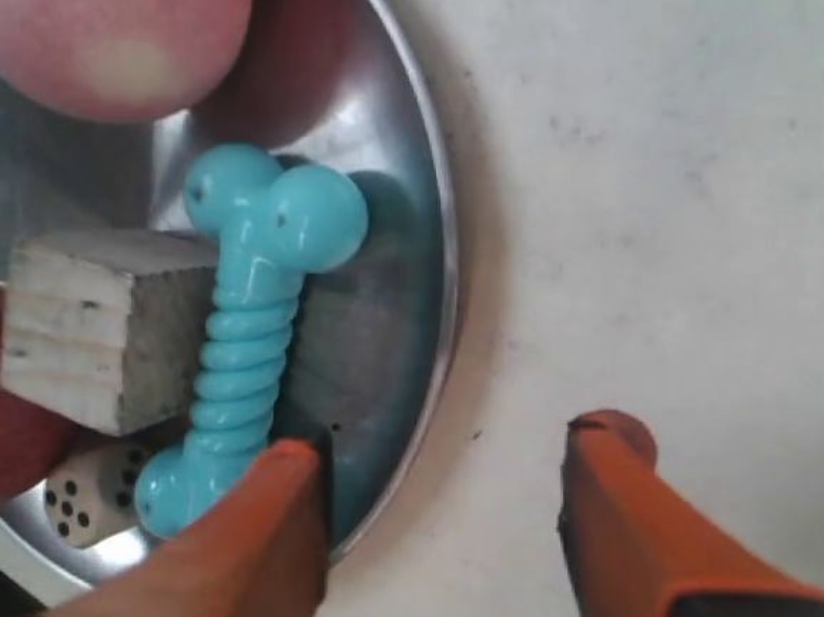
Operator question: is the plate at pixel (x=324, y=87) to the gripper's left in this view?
yes
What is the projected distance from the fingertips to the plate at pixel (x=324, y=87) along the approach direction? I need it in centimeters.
11.6
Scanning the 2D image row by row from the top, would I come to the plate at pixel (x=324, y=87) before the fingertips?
yes
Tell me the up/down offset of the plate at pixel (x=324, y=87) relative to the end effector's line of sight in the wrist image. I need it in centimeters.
up: 5.6
